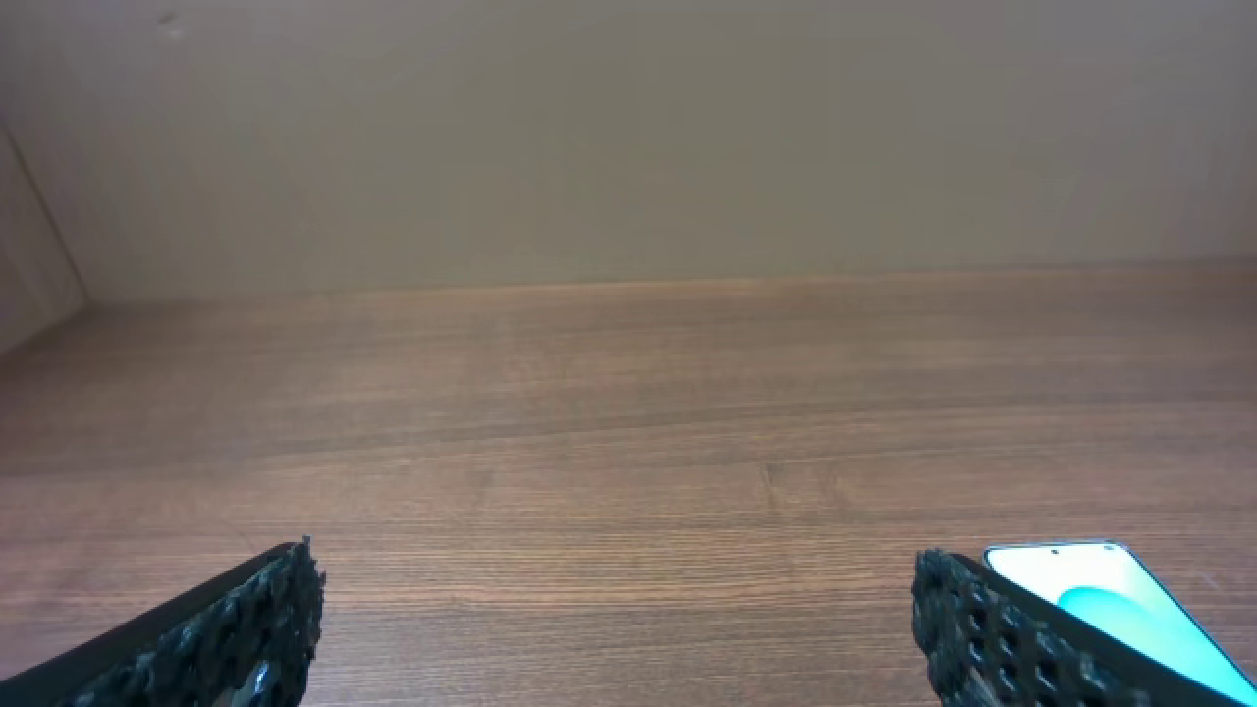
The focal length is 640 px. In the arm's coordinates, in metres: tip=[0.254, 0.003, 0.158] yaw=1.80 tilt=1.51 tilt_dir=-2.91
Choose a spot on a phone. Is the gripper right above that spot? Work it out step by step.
Phone: pixel (1110, 592)
Going straight down, the gripper lands: below the image
Offset right in the image ≈ 0.208 m
Offset up in the image ≈ 0.127 m
Image right, in the arm's axes = (cos(yaw), sin(yaw)) = (cos(1.80), sin(1.80)) = (-0.227, 0.974)
Image up, in the arm's axes = (-sin(yaw), cos(yaw)) = (-0.974, -0.227)
Move = offset right × image right + offset up × image up = 0.208 × (-0.227, 0.974) + 0.127 × (-0.974, -0.227) = (-0.171, 0.174) m
Goal = tip + move = (0.254, 0.003) + (-0.171, 0.174) = (0.083, 0.177) m
Length of the move = √((-0.171)² + 0.174²) = 0.244 m
Lined up (within 0.02 m)? 0.244 ≥ 0.02, so no
